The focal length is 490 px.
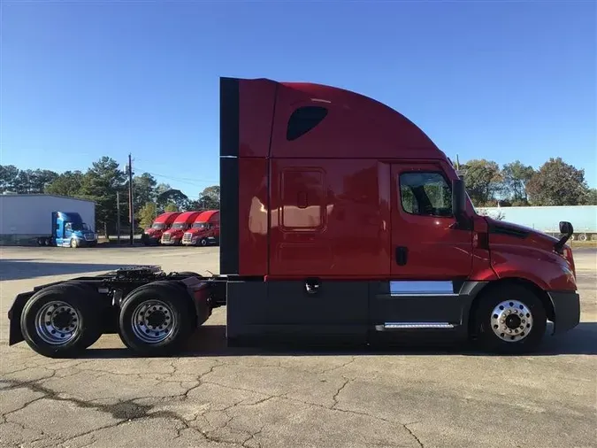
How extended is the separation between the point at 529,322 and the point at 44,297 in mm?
6411

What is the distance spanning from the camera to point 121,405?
4699mm

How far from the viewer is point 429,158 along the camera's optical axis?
6.46 metres

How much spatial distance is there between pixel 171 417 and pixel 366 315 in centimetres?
291

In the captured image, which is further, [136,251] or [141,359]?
[136,251]

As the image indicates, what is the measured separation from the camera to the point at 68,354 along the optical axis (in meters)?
6.56

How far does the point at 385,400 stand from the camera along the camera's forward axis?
4.80 m

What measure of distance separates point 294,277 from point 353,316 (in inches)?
35.9

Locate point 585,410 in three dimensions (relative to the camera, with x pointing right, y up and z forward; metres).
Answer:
(2.66, -1.73, 4.57)

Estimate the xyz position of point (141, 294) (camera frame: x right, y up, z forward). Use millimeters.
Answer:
(-2079, -929, 6492)

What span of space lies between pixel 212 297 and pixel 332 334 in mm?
1947

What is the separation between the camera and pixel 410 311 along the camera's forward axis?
639 cm

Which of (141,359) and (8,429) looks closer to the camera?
(8,429)

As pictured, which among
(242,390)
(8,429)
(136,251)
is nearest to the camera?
(8,429)

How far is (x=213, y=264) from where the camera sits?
22.7 metres

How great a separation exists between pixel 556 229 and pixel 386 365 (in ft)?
184

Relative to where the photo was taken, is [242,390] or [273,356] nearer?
[242,390]

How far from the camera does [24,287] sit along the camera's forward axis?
1431 cm

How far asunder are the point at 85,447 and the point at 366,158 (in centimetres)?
448

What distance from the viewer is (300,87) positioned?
6570mm

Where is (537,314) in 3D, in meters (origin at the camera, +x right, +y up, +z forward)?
(3.12, -1.18, 6.42)

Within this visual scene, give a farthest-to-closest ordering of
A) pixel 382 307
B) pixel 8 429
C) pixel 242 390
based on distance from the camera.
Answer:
pixel 382 307, pixel 242 390, pixel 8 429

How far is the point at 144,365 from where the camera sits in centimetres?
615
